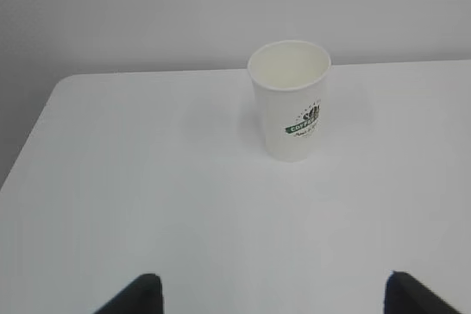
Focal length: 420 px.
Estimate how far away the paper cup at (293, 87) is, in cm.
47.1
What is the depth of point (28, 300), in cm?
40.6
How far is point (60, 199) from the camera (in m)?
0.487
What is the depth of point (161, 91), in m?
0.612
